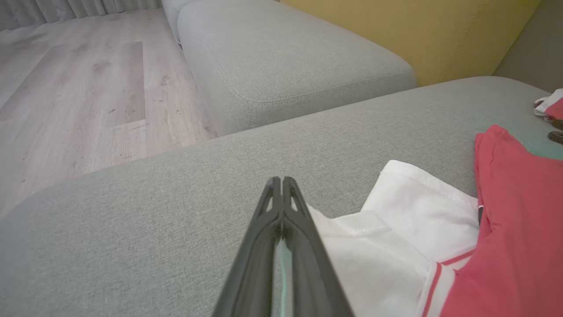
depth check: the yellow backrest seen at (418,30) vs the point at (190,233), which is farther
the yellow backrest seen at (418,30)
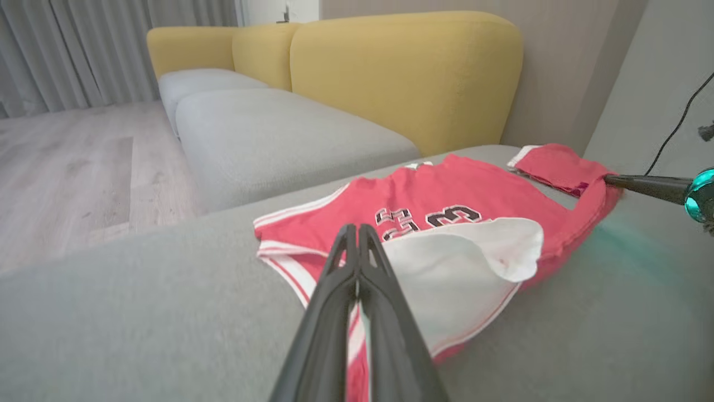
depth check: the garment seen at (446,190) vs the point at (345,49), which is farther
the point at (345,49)
